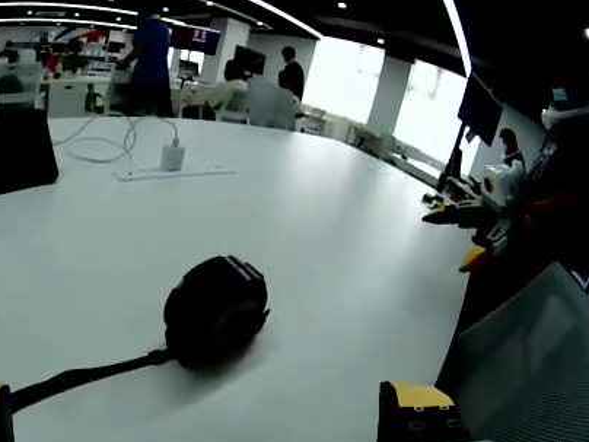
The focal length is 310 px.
Operator: Let me know the depth of pixel (303, 433). Reply in plain English.
Robot: About 20.9 centimeters from the camera.
Operator: What is the distance between the camera and pixel (321, 244)? Reply in plain English.
Robot: About 52.6 centimeters from the camera.
Operator: Compare the depth of pixel (311, 175) and pixel (22, 333). Which is farther? Reply in plain English.
Robot: Pixel (311, 175).
Operator: Pixel (251, 136) — depth? Reply in plain English.
Robot: Depth: 122.0 centimeters.
Operator: Let me know the depth of pixel (438, 239). Reply in plain English.
Robot: About 82.6 centimeters.
Operator: How far off is pixel (110, 377) from whoever took this picture? Reply in plain English.
Robot: Roughly 18.4 centimeters from the viewpoint.
Operator: Please determine how far apart pixel (22, 333) and pixel (303, 433) are. Reply in plain English.
Robot: It comes to 25.3 centimeters.
